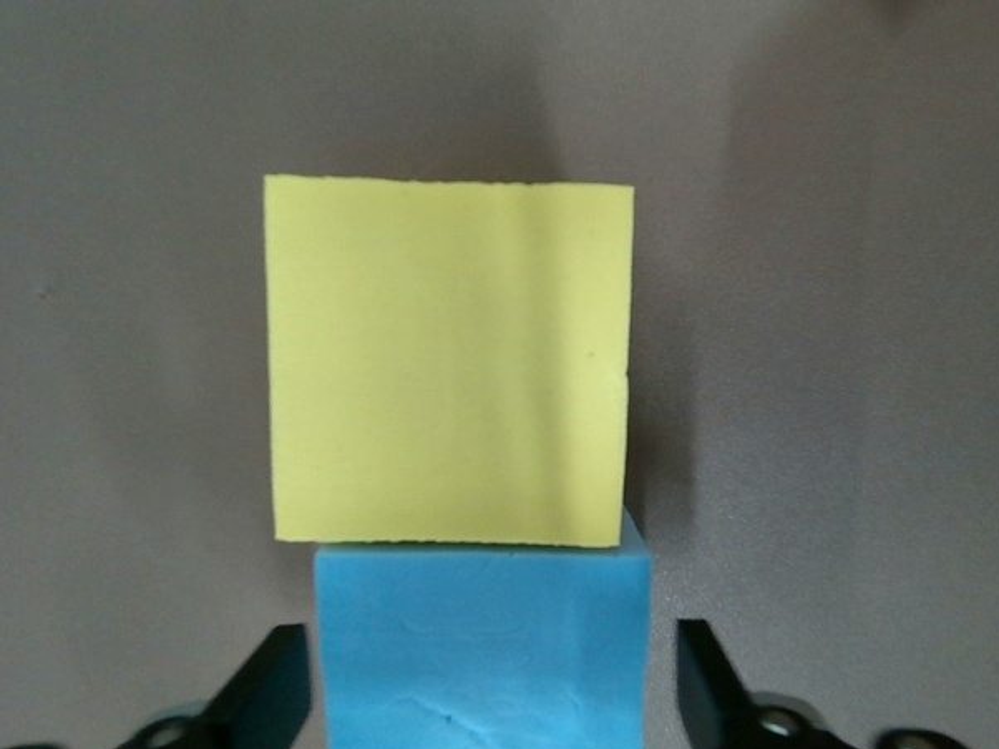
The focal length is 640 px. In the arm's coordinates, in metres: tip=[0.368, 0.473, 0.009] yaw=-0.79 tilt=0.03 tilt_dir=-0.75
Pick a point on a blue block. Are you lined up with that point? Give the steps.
Blue block: pixel (482, 665)
Where the gripper would land: (492, 635)
Gap right in the picture ≈ -0.001 m
Gap up in the picture ≈ 0.019 m, after correcting for the viewing angle (in raw pixels, the point is below the landing spot)
Picture right, in the arm's axes = (cos(yaw), sin(yaw)) = (cos(-0.79), sin(-0.79)) = (0.704, -0.710)
Picture up, in the arm's axes = (-sin(yaw), cos(yaw)) = (0.710, 0.704)
Move = gap right * picture right + gap up * picture up = -0.001 * (0.704, -0.710) + 0.019 * (0.710, 0.704) = (0.013, 0.014) m
Goal = tip + move = (0.368, 0.473) + (0.013, 0.014) = (0.381, 0.487) m
Distance to move = sqrt(0.013^2 + 0.014^2) = 0.019 m
Lined up (within 0.02 m)? 0.019 < 0.02, so yes
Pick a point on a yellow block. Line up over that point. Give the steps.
Yellow block: pixel (448, 357)
Where the gripper would land: (492, 635)
Gap right in the picture ≈ -0.005 m
Gap up in the picture ≈ 0.073 m
Picture right, in the arm's axes = (cos(yaw), sin(yaw)) = (cos(-0.79), sin(-0.79)) = (0.704, -0.710)
Picture up, in the arm's axes = (-sin(yaw), cos(yaw)) = (0.710, 0.704)
Move = gap right * picture right + gap up * picture up = -0.005 * (0.704, -0.710) + 0.073 * (0.710, 0.704) = (0.048, 0.055) m
Goal = tip + move = (0.368, 0.473) + (0.048, 0.055) = (0.416, 0.528) m
Distance to move = sqrt(0.048^2 + 0.055^2) = 0.073 m
Lined up before the move (within 0.02 m)? 0.073 >= 0.02, so no
